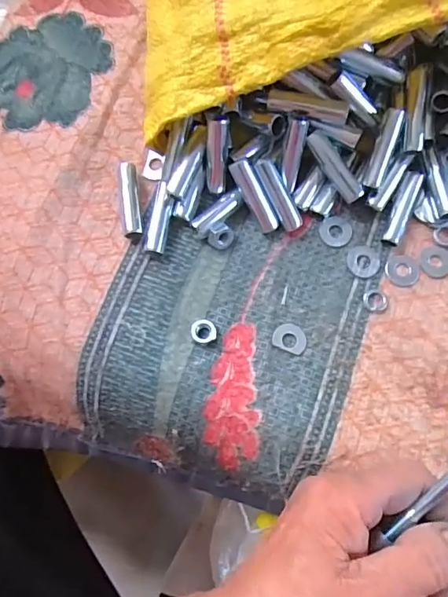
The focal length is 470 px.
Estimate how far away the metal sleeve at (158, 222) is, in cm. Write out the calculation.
Edges: (164, 181), (150, 253)
True size: about 4.1 cm
Size in pixels = sqrt((164 - 150)^2 + (253 - 181)^2) = 73 px
Distance = focal length * true size / size in pixels = 470 * 4.1 / 73 = 26.4 cm
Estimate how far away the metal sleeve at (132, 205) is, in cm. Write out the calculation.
Edges: (126, 161), (134, 239)
True size: about 4.4 cm
Size in pixels = sqrt((134 - 126)^2 + (239 - 161)^2) = 78 px
Distance = focal length * true size / size in pixels = 470 * 4.4 / 78 = 26.5 cm
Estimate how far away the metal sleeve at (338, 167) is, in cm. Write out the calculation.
Edges: (311, 133), (356, 201)
True size: about 4.5 cm
Size in pixels = sqrt((356 - 311)^2 + (201 - 133)^2) = 82 px
Distance = focal length * true size / size in pixels = 470 * 4.5 / 82 = 25.8 cm
